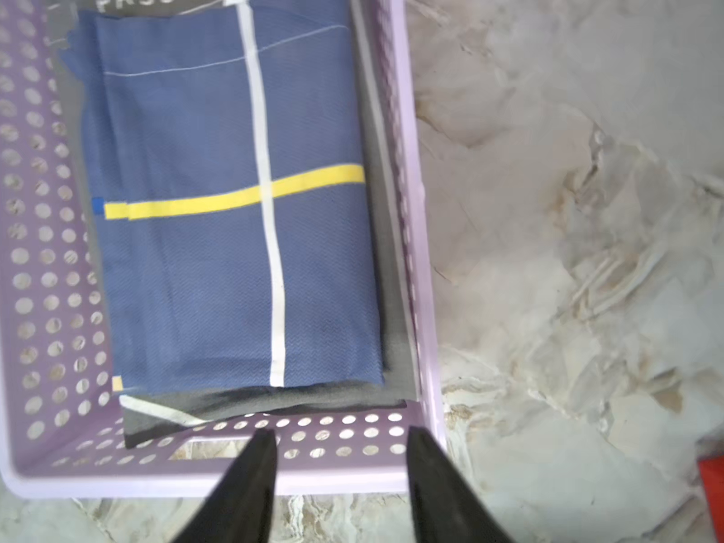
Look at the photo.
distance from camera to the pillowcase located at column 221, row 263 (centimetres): 17.7
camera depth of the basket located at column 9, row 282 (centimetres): 17.2
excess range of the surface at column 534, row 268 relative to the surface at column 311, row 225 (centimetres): 6.3
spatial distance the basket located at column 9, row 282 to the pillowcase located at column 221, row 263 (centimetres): 13.1
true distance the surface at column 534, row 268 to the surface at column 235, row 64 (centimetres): 23.0
